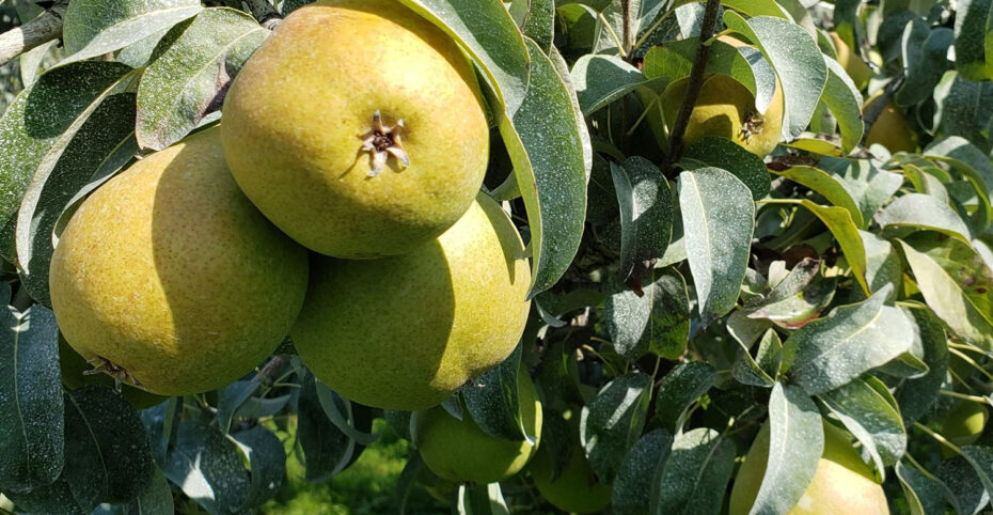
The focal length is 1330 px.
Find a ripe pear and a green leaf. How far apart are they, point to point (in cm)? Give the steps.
Ripe pear: at (175, 274), depth ~ 38.9 cm
Green leaf: at (549, 171), depth ~ 40.5 cm
Offset in the image plane ~ 11.4 cm
Depth offset = 40.5 - 38.9 = 1.6 cm
Straight-line distance = sqrt(offset in the image plane**2 + depth offset**2) = sqrt(11.4**2 + 1.6**2) = 11.5 cm
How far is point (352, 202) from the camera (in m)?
0.37
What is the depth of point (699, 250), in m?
0.51
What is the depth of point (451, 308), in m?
0.42
